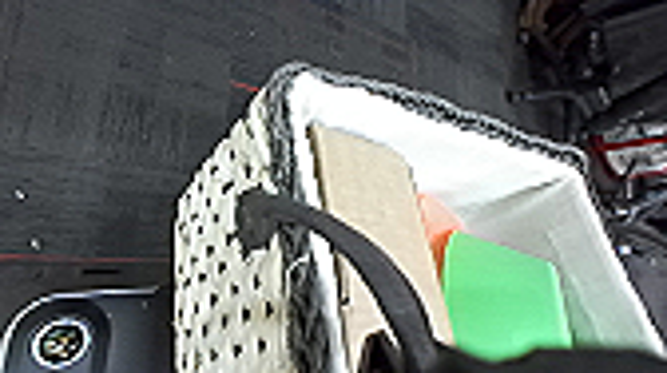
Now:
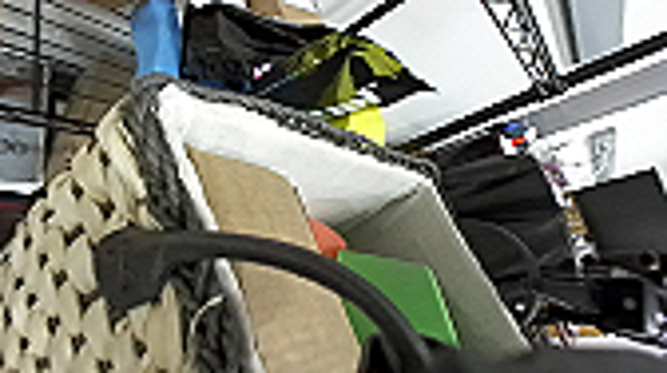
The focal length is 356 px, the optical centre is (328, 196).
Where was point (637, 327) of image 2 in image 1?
out of view
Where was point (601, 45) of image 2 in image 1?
out of view
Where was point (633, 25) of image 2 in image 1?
out of view
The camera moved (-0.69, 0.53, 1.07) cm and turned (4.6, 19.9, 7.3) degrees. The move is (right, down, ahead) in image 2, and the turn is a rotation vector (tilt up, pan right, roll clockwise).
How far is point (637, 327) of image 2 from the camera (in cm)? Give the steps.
Match in image 1: out of view, so can't triangulate
Depth by eye: about 32.5 cm
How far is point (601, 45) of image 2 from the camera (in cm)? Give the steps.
Match in image 1: out of view, so can't triangulate
Depth by eye: about 102.9 cm
